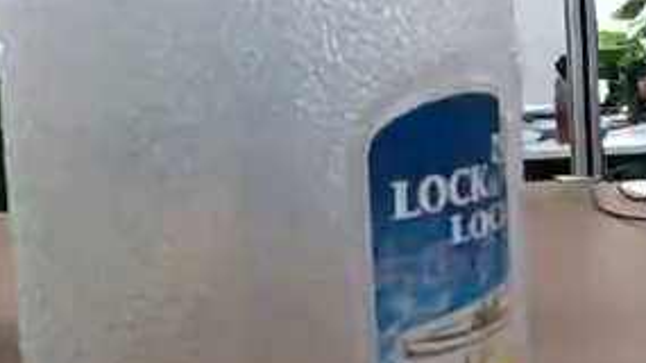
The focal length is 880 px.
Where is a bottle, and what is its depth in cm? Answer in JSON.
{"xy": [255, 162], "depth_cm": 11.5}
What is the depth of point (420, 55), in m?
0.120
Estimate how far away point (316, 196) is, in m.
0.116
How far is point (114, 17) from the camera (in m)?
0.117
